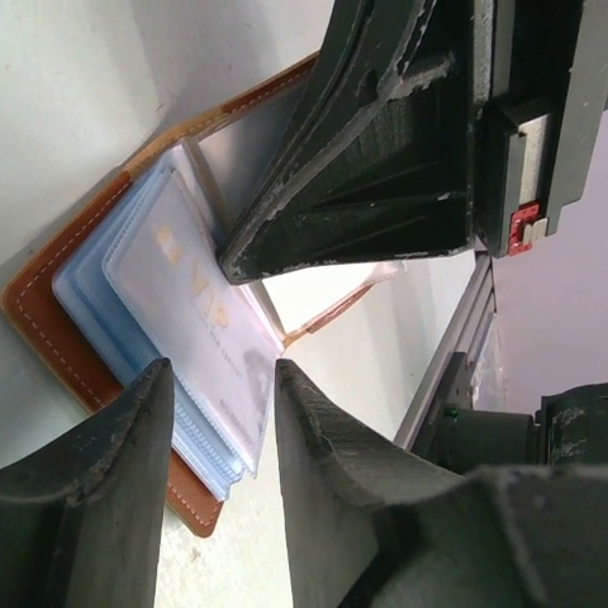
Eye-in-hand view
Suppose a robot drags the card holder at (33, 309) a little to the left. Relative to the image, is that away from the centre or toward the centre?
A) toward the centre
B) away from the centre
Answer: B
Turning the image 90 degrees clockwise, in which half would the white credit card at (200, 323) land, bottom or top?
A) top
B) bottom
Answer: A
